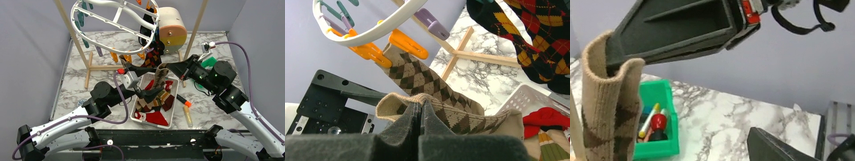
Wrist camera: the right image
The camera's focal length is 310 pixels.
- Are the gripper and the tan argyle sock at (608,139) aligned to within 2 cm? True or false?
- false
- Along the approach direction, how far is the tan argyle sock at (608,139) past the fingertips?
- Still 7 mm.
